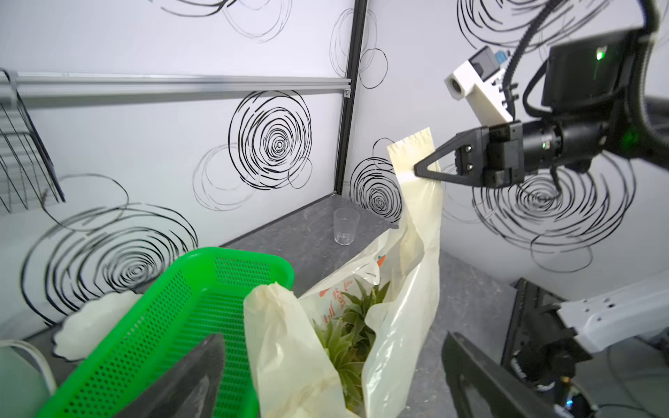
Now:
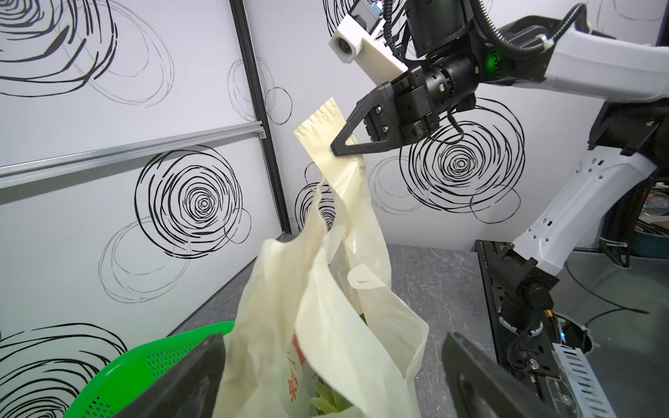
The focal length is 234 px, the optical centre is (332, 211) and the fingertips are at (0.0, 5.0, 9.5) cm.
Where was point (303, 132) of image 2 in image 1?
[394, 149]
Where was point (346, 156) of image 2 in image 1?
[425, 178]
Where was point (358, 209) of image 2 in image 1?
[424, 228]
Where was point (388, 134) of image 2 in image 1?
[470, 172]
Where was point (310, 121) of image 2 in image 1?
[403, 142]
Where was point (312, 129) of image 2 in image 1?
[402, 148]
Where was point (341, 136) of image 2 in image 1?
[426, 161]
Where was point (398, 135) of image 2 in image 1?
[479, 176]
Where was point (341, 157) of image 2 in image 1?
[421, 178]
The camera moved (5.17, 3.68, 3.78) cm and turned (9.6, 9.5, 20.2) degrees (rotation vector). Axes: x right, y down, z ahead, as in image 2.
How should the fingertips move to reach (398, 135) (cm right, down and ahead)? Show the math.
Match in image 1: (479, 176)
Lens distortion: small, but non-square pixels can throw off triangulation
Depth by eye ≈ 26.7 cm
Right of the camera ≈ 7.5 cm
Down from the camera ≈ -8.1 cm
From the fingertips = (right, down, depth) - fingertips = (7.5, -8.1, 26.7) - (0.0, 5.0, 9.5) = (7.5, -13.1, 17.2) cm
Would closing now pinch that exact spot? no
